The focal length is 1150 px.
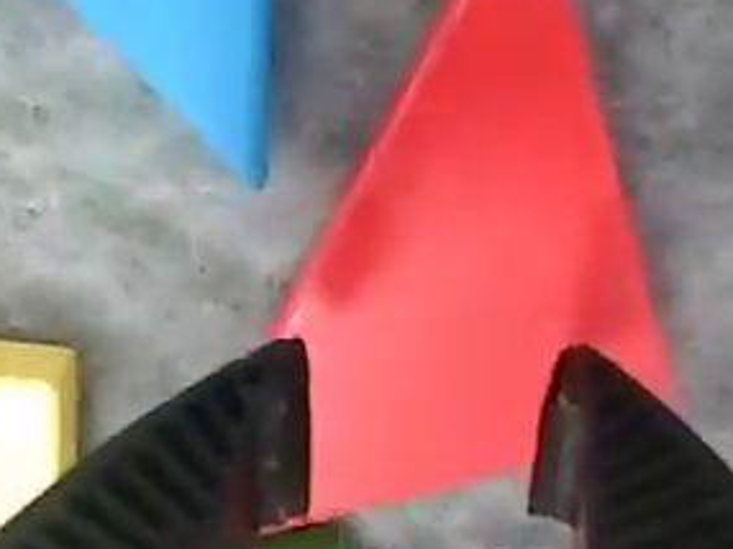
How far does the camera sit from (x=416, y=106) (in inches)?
5.08

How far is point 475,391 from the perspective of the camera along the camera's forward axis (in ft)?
0.48

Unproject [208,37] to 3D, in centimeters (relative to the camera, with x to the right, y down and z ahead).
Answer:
(-1.7, -2.5, 12.2)

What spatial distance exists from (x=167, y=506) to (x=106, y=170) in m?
0.05

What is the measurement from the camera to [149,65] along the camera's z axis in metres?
0.12

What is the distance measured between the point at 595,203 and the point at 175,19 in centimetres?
5.2

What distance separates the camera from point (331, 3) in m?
0.13

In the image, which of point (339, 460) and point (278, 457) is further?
point (339, 460)

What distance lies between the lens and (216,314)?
0.480ft

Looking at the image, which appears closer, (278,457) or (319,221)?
(278,457)

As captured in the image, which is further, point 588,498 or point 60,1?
point 60,1

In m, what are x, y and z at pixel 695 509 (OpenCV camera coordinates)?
(0.029, 0.020, 0.101)

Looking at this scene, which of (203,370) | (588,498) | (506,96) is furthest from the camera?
(203,370)

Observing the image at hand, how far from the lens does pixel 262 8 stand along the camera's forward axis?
0.396 feet

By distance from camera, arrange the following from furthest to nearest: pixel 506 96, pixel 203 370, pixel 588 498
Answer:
pixel 203 370 → pixel 506 96 → pixel 588 498

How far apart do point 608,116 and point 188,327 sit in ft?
0.19

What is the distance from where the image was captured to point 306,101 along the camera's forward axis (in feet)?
0.43

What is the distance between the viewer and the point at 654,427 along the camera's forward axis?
11.2cm

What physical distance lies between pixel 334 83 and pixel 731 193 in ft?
0.16

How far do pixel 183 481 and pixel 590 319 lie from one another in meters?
0.06

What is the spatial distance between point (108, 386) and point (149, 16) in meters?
0.05

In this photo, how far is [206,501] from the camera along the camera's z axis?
10.4 centimetres

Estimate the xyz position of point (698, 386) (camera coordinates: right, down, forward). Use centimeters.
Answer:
(4.2, 1.4, 14.5)
